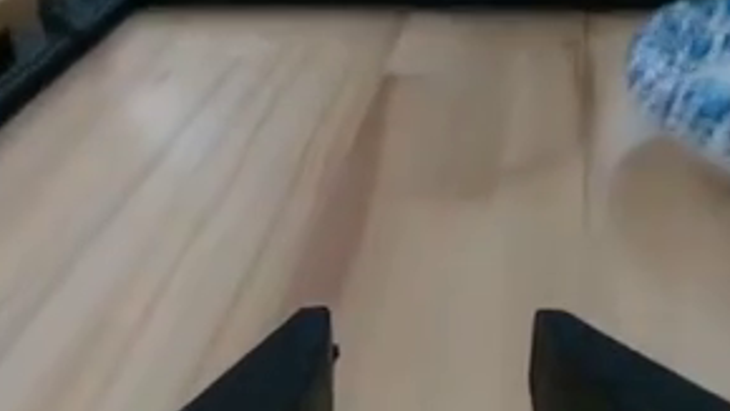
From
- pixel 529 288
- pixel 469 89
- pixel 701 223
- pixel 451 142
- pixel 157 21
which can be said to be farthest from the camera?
pixel 157 21

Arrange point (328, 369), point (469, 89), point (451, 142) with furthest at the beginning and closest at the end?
1. point (469, 89)
2. point (451, 142)
3. point (328, 369)

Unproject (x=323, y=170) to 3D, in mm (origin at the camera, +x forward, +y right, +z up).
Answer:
(491, -25, 21)

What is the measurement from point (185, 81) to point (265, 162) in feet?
0.48

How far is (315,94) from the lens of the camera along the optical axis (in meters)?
0.58

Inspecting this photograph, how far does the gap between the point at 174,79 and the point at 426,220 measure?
0.27 meters

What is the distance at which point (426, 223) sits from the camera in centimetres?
43.7

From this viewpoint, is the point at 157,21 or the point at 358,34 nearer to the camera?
the point at 358,34

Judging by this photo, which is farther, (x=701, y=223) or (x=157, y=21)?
(x=157, y=21)

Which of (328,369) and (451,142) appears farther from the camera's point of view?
(451,142)

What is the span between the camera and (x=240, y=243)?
436 mm

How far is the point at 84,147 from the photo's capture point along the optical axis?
539mm

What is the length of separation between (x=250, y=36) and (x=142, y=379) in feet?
1.26

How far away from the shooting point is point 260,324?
1.254ft

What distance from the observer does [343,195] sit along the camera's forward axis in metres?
0.47

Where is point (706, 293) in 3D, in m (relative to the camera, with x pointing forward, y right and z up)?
(0.372, 0.157, -0.041)

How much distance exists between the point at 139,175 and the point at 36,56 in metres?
0.20

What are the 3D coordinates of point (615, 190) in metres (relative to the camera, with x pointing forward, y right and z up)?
(0.447, 0.138, 0.008)

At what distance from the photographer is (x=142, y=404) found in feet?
1.13

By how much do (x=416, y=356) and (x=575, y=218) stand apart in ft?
0.43

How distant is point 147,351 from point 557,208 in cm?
22.3

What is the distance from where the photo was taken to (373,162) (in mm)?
491

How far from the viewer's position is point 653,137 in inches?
19.26
